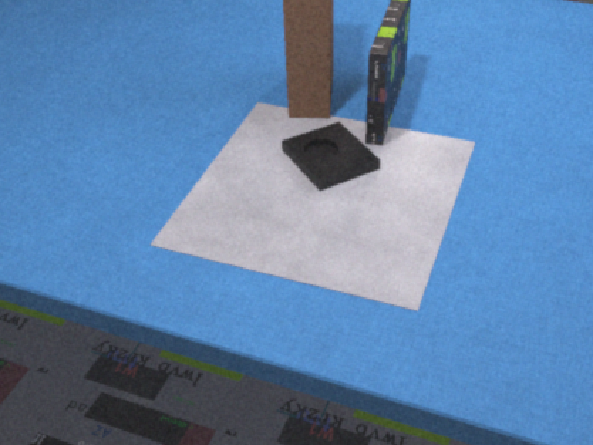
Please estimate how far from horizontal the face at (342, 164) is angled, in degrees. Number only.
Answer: 0
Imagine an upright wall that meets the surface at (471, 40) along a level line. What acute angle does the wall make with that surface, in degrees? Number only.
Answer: 90
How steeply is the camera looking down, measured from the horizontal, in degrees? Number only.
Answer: 41
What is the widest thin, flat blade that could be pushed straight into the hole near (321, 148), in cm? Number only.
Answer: 4
